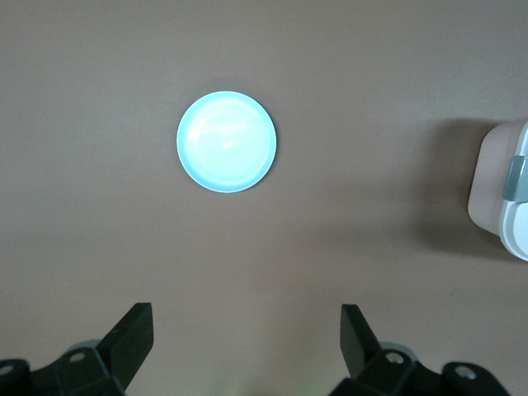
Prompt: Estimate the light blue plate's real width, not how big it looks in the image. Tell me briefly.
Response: Side to side, the width of the light blue plate is about 18.4 cm.

